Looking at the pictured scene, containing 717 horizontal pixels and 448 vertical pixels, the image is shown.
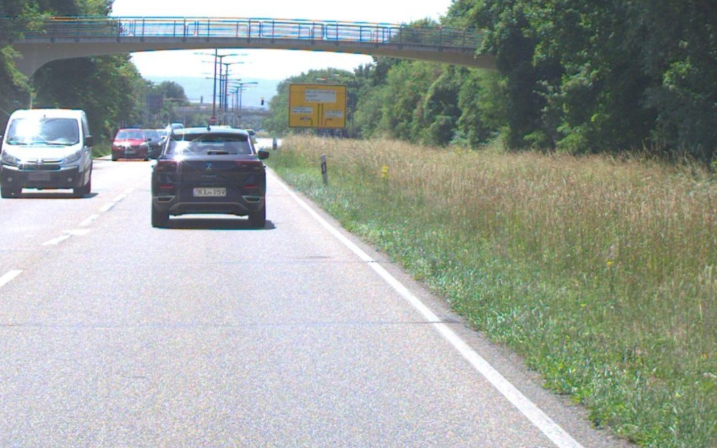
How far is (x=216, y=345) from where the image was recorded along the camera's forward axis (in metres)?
16.2

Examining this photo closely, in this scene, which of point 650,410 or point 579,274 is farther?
point 579,274

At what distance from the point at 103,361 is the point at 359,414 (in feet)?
10.5

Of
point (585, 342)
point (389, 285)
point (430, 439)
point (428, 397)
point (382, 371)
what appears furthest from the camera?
point (389, 285)

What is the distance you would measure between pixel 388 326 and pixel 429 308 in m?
1.70

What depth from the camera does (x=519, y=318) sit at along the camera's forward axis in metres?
17.5

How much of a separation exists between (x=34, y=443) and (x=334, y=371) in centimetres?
378

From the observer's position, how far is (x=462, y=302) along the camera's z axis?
19.9 metres

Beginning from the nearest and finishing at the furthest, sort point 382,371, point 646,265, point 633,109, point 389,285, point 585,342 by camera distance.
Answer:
point 382,371 < point 585,342 < point 646,265 < point 389,285 < point 633,109

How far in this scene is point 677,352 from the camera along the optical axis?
1688 cm

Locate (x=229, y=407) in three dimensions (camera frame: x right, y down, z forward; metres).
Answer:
(-0.71, 1.00, 12.65)

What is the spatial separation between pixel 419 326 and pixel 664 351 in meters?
2.26

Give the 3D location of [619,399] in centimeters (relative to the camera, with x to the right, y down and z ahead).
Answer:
(142, 95, 1263)

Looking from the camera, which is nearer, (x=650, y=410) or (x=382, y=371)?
(x=650, y=410)

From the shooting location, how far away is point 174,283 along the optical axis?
22.2 meters

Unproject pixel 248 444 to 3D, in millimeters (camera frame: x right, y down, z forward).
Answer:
(-530, 1061, 11138)

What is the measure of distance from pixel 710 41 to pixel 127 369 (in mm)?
53750

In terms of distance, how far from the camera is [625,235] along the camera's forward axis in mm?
23382

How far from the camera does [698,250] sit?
64.2 feet

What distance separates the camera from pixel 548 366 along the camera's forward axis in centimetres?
1469

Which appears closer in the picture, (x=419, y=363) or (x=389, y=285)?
(x=419, y=363)

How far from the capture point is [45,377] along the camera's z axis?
14.1 m

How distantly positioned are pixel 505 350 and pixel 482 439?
4595mm
